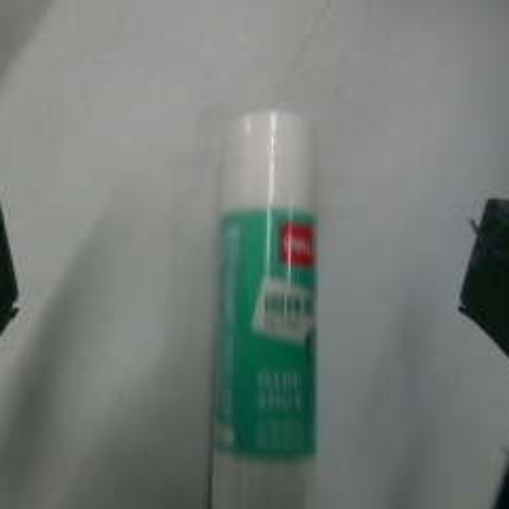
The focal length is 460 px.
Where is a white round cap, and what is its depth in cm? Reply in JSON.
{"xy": [268, 174], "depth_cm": 11.1}
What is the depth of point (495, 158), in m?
0.149
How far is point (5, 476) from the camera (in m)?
0.114
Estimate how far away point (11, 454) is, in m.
0.115
